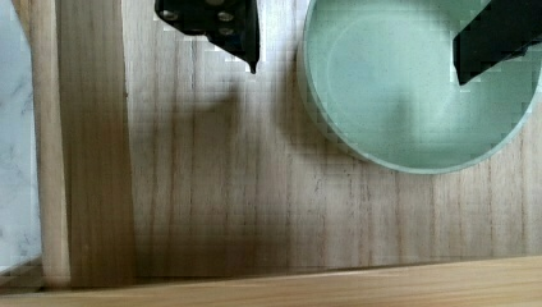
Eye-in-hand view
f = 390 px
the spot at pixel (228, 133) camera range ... 22.0 cm
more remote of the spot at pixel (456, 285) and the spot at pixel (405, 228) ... the spot at pixel (405, 228)
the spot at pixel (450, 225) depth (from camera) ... 23.1 cm
